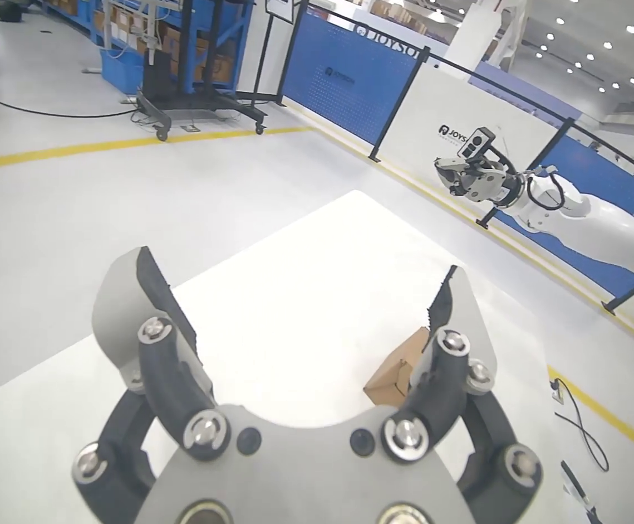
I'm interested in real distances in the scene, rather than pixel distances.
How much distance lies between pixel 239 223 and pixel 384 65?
8.313 feet

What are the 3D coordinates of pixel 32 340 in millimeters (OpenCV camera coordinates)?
(-857, 237, 722)

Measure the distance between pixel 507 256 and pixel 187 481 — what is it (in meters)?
3.18

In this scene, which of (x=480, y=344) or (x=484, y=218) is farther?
(x=484, y=218)

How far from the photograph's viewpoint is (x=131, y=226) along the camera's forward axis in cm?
116.7

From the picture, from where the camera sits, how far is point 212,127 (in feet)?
7.28

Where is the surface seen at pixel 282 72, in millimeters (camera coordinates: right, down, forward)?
(-438, -2422, 3256)

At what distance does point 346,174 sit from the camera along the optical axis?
253.5 cm

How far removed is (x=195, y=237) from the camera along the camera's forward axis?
1264mm

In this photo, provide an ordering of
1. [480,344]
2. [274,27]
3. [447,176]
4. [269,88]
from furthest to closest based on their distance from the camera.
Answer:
[269,88]
[274,27]
[447,176]
[480,344]

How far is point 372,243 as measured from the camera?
613 millimetres

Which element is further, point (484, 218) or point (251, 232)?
point (484, 218)

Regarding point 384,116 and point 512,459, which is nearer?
point 512,459

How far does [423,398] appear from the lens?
0.222 ft

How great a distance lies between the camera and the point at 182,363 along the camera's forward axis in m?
0.07

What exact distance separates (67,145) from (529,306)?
3.30m

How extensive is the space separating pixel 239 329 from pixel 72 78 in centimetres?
307.5

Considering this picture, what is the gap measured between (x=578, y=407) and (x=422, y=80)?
293.3 cm

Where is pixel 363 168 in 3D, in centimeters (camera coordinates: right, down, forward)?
(50.5, -100.7, 286.0)

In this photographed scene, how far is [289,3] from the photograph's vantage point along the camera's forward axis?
7.625 feet

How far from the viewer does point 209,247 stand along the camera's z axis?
125.2 cm

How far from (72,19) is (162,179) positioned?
4194mm

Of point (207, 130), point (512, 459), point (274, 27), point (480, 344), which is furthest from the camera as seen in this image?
point (274, 27)
